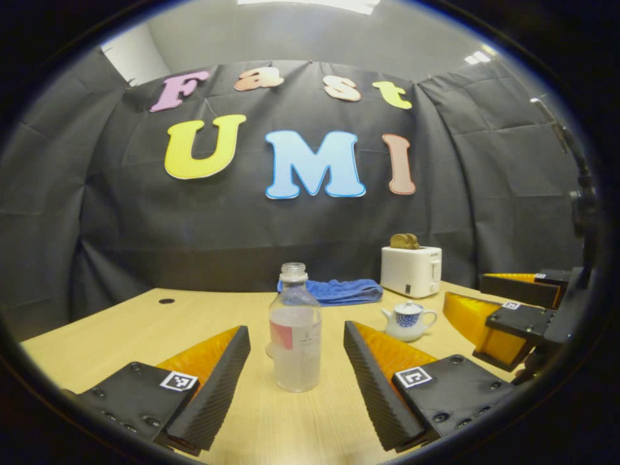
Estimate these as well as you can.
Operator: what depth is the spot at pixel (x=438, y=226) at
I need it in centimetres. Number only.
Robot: 80.2
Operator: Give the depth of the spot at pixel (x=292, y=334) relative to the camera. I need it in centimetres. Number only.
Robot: 20.8
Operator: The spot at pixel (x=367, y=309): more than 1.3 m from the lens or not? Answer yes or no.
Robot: no
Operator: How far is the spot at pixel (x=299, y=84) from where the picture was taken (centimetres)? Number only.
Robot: 77.9
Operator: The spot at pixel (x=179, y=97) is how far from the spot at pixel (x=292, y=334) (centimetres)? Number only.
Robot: 123.6
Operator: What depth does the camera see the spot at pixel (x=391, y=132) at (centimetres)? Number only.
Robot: 81.6
